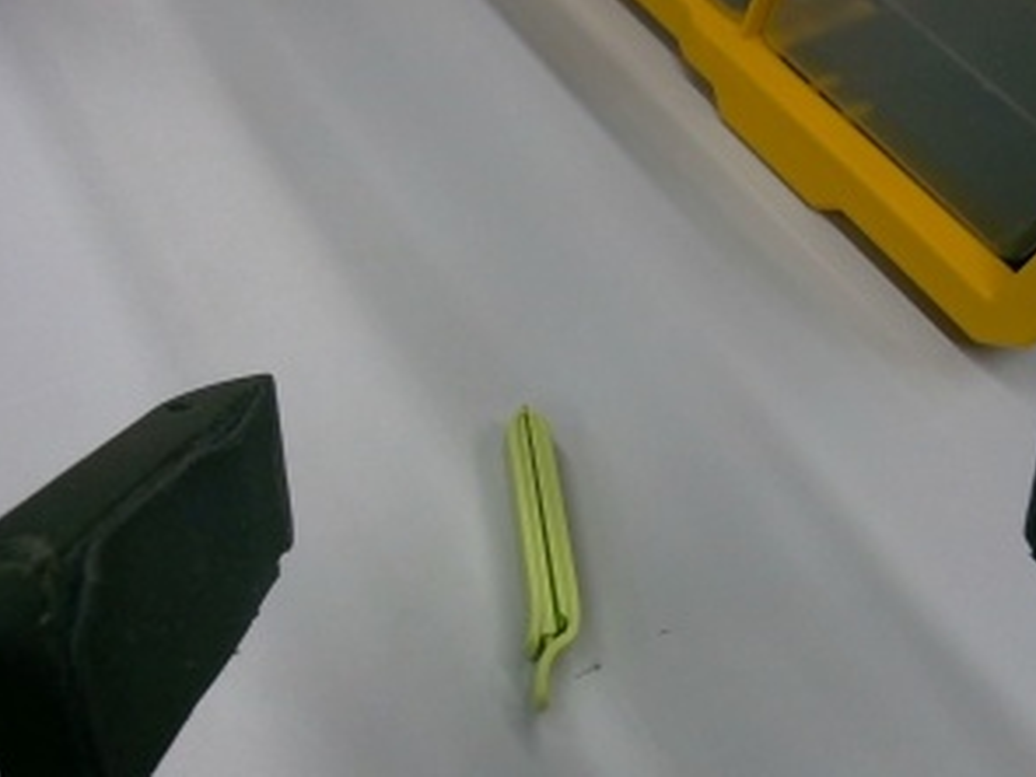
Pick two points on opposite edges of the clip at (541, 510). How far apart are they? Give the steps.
Physical size ≈ 5.7 cm
Edge pixels: (532, 410), (556, 657)
Apparent size = √((556 − 532)² + (657 − 410)²) = 248 px
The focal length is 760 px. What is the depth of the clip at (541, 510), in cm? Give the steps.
Distance = focal length × physical size / apparent size = 760 × 5.7 / 248 = 17.5 cm
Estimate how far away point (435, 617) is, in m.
0.167
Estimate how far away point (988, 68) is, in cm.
20.3
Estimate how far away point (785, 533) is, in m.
0.192
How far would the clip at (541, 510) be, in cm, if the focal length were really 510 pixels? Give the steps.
Distance = focal length × physical size / apparent size = 510 × 5.7 / 248 = 11.7 cm
